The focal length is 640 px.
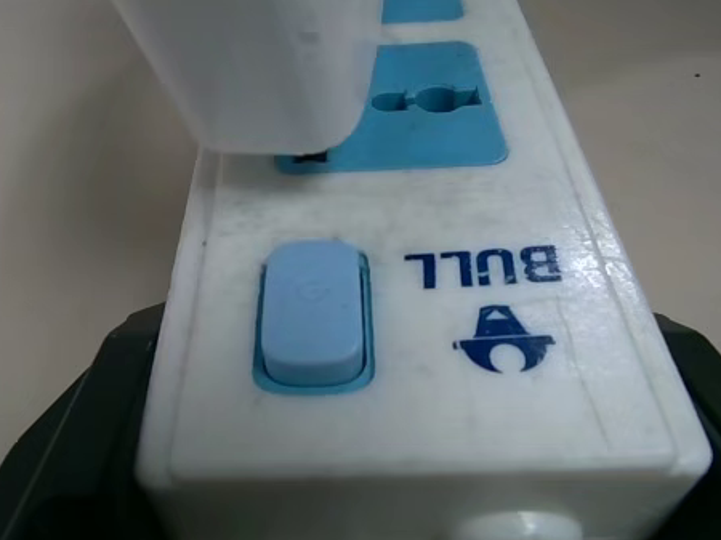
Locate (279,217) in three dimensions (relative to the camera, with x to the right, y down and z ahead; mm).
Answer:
(-10, -7, 81)

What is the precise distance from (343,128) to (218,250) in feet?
0.071

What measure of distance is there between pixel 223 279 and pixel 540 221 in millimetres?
40

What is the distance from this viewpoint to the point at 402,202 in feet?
0.269

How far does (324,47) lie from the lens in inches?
2.65

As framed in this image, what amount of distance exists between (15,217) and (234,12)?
98 millimetres

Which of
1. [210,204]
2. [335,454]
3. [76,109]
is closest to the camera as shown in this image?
[335,454]

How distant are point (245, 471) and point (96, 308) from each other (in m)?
0.069

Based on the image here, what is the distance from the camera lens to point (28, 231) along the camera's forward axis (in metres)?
0.130

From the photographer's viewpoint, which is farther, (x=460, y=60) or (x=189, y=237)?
(x=460, y=60)

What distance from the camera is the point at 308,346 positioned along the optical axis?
6.4cm

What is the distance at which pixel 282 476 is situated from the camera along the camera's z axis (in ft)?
0.199

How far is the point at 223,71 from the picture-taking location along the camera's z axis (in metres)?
0.066

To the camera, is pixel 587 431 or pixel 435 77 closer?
pixel 587 431

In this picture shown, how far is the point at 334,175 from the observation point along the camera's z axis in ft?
0.280

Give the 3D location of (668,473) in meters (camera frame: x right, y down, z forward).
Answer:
(0.030, 0.020, 0.062)

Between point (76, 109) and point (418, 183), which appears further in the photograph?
point (76, 109)

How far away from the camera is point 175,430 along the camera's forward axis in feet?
0.207

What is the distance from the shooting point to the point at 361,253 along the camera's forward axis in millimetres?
75

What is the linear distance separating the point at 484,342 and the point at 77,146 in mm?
120

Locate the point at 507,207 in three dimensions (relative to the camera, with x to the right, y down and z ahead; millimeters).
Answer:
(19, -8, 81)

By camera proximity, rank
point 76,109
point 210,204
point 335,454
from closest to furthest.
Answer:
point 335,454, point 210,204, point 76,109

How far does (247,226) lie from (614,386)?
0.152ft
